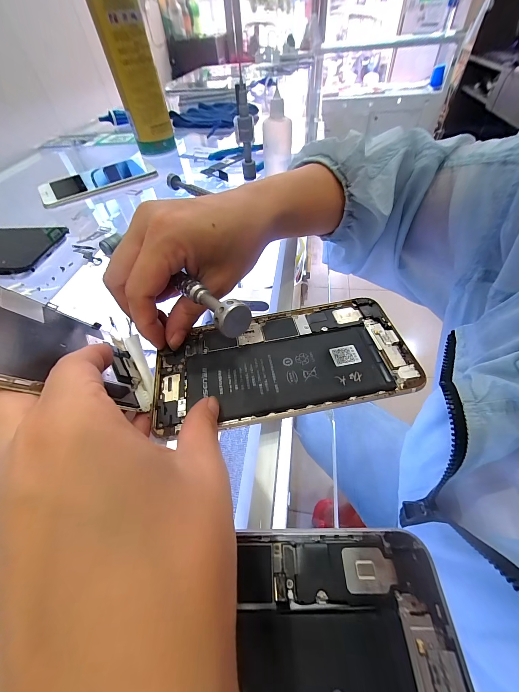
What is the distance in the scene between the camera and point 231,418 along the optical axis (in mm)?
146

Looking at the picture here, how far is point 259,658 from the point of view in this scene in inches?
3.57

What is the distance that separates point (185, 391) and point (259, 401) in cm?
4.7

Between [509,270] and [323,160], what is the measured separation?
0.17m

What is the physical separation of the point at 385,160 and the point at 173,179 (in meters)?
0.26

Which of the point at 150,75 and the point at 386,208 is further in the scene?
the point at 150,75

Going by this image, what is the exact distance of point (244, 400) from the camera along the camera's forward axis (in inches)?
5.95

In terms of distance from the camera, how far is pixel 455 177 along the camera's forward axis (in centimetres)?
22.5

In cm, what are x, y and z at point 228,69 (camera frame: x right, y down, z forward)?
(-14.2, -128.4, 122.3)

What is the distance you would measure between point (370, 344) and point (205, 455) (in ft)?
0.40

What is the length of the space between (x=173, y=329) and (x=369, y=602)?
0.519 ft

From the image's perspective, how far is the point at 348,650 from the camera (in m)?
0.09

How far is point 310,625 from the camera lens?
0.10 metres

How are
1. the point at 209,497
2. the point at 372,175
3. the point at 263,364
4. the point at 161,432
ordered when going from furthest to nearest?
the point at 372,175
the point at 263,364
the point at 161,432
the point at 209,497

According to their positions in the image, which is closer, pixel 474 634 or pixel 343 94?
pixel 474 634

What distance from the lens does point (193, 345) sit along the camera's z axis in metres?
0.18

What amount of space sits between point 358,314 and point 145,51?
0.48 m

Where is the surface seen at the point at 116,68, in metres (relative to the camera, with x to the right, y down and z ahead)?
(-0.203, -0.393, 0.372)

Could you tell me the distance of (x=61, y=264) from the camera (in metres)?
0.26

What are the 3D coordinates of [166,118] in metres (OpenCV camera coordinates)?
(-0.151, -0.368, 0.426)

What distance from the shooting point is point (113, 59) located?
36.3cm

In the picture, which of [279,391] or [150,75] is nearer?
[279,391]

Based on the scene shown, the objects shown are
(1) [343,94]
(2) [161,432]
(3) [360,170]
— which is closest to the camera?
(2) [161,432]
